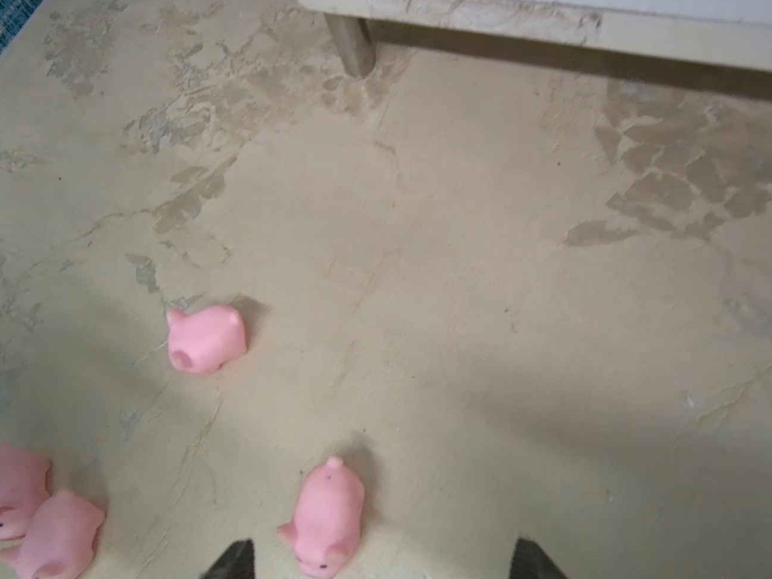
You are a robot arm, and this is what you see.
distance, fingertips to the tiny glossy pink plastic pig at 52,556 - 20.1 centimeters
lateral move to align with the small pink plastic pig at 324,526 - 2.3 centimeters left
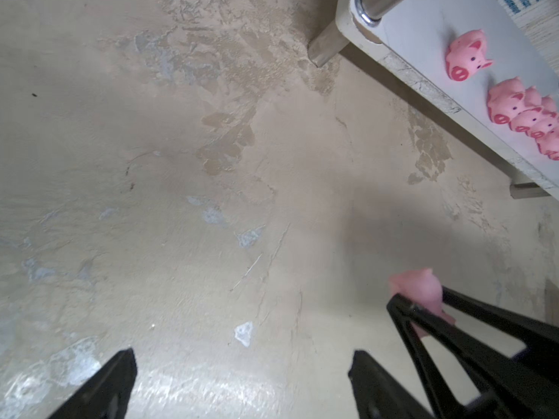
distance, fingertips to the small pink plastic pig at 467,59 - 31.9 centimeters
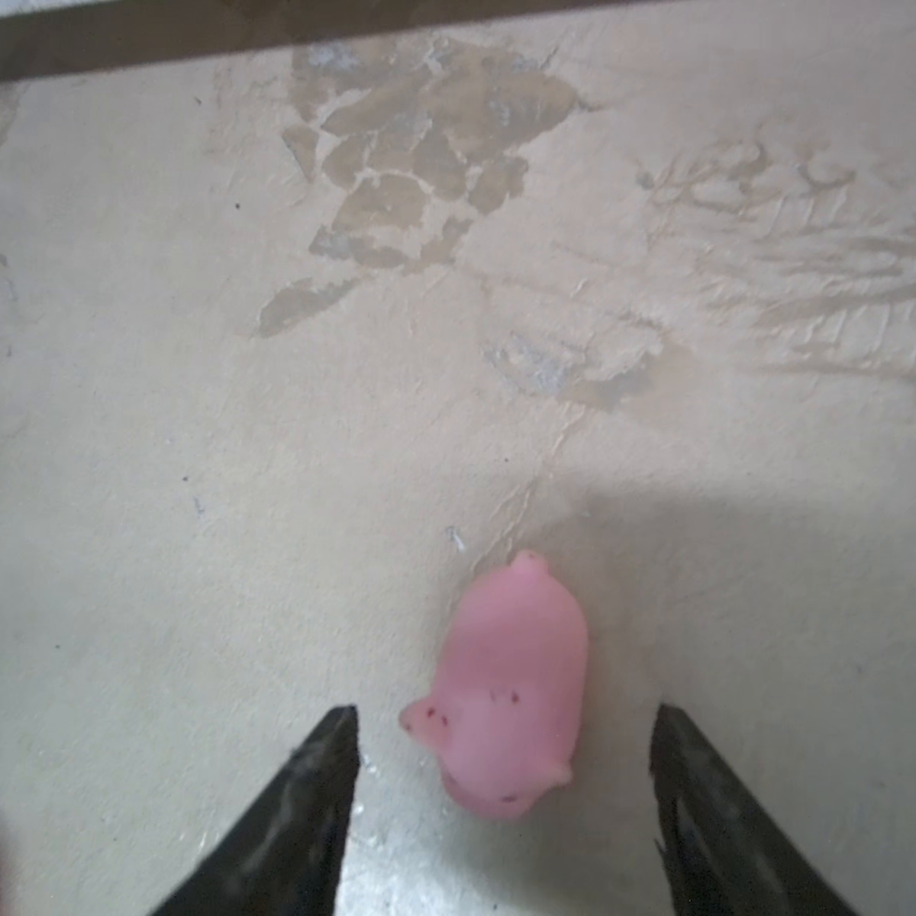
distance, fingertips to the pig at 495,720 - 0.5 centimeters
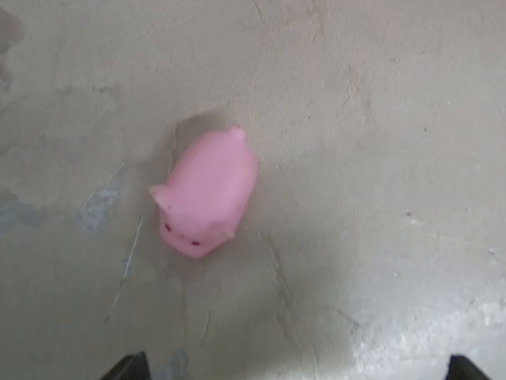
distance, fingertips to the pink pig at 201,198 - 5.5 centimeters
